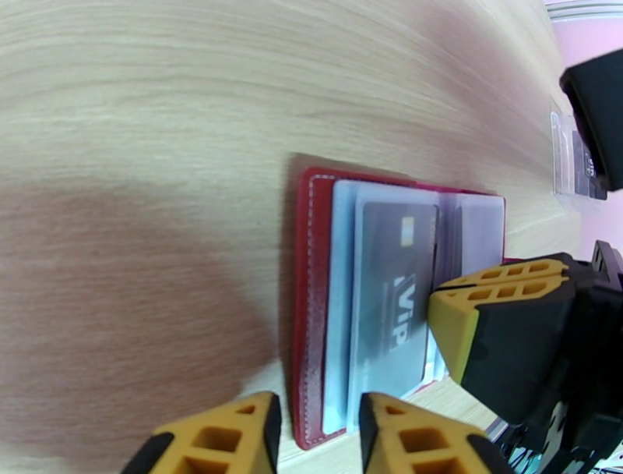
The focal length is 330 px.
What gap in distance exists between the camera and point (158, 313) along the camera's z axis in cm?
8.2

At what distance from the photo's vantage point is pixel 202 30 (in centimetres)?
7.9

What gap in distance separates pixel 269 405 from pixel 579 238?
2.006ft

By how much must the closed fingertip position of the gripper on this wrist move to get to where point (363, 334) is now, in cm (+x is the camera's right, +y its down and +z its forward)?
(1.5, -1.6, 2.3)

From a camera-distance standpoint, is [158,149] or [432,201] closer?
[158,149]

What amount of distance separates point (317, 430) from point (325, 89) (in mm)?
125

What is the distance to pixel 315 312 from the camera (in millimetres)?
103

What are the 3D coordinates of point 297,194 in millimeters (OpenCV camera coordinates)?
(-5, -16, 103)

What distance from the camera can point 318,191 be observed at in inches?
3.92

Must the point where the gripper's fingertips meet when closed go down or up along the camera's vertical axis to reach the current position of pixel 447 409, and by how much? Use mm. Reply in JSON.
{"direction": "down", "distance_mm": 60}

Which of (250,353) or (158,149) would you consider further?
(250,353)

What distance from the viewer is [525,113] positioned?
0.226m

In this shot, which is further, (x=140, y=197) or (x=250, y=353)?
(x=250, y=353)

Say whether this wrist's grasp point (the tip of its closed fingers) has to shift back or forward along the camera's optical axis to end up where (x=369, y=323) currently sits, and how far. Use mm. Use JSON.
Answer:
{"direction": "forward", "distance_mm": 24}

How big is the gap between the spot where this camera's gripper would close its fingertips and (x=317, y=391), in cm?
1.7

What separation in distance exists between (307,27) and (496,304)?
119mm

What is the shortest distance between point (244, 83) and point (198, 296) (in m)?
0.064

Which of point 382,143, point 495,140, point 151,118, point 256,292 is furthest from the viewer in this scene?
point 495,140

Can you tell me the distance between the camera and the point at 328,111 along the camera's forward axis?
0.107 meters

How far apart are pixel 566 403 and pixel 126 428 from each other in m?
0.154

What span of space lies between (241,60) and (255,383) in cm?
10.4

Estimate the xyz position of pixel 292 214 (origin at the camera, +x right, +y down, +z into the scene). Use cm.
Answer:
(-0.7, -0.9, 10.3)

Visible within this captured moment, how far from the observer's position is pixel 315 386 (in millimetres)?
107

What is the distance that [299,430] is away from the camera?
108 mm

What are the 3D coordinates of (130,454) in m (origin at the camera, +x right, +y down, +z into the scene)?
(-0.060, 0.069, 0.075)

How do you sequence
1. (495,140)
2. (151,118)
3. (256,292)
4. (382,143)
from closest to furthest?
(151,118), (256,292), (382,143), (495,140)

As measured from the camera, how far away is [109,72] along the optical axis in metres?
0.066
